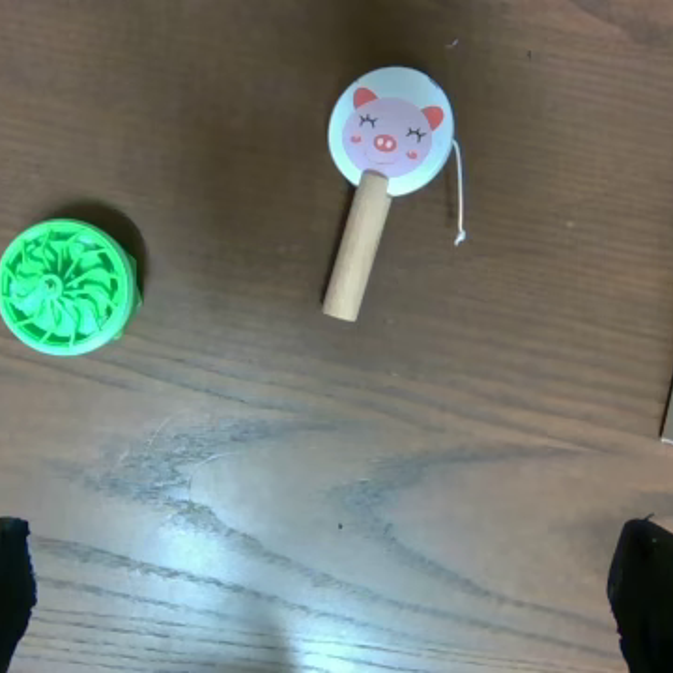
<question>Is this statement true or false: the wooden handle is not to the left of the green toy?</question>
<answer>True</answer>
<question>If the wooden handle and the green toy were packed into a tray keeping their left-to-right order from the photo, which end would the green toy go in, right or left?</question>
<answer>Left</answer>
